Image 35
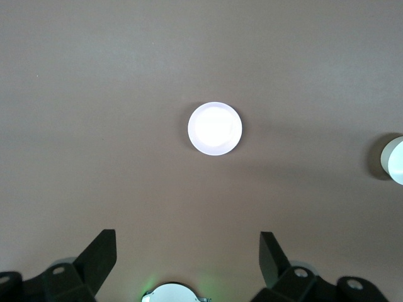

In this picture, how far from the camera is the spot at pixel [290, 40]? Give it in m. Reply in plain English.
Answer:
It's roughly 0.525 m from the lens.
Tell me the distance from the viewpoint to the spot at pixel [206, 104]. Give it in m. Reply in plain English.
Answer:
Depth: 0.560 m.
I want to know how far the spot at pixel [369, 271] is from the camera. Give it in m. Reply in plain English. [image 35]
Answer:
Around 0.655 m.
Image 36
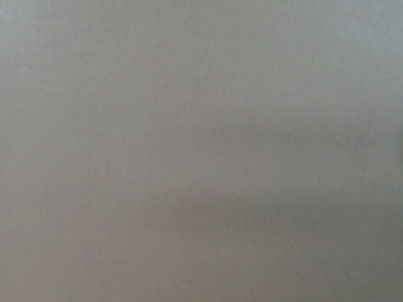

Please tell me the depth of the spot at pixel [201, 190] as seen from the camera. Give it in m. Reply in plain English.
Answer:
I'd estimate 0.620 m.
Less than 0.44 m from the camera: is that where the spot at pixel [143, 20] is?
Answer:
No
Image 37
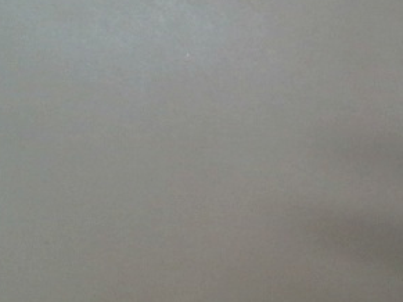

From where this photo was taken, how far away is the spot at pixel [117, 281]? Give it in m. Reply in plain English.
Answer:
It's roughly 0.615 m from the lens.
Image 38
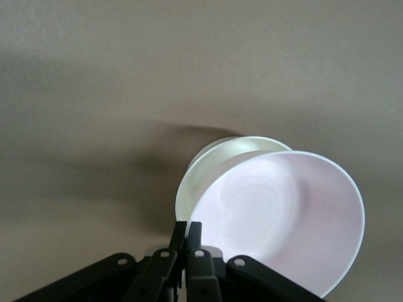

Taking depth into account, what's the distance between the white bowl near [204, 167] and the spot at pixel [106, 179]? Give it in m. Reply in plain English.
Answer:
About 0.092 m apart.
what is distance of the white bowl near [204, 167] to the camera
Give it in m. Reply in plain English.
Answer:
Roughly 0.202 m.
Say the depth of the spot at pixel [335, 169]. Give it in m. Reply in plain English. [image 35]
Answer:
About 0.592 m from the camera.
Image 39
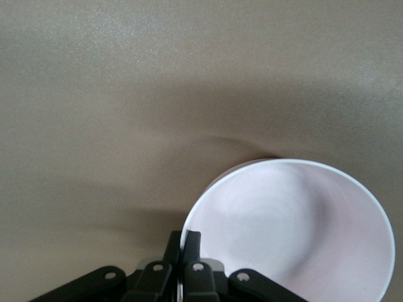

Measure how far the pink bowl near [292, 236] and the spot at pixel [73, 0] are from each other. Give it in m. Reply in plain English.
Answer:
Roughly 0.195 m.
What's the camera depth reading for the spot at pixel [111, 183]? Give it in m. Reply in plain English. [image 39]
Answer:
Somewhere near 0.177 m.
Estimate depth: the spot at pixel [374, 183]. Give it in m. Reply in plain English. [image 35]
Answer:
0.594 m.
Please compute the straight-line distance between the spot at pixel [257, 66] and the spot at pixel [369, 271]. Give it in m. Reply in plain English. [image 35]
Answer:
About 0.621 m.
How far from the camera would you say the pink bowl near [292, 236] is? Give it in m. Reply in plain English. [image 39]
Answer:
Looks like 0.184 m.
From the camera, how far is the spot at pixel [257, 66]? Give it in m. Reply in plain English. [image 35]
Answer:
About 0.543 m from the camera.
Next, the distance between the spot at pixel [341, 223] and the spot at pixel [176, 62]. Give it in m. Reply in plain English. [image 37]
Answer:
Close to 0.244 m.
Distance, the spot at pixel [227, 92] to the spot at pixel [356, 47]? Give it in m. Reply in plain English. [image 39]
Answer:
I get 0.076 m.
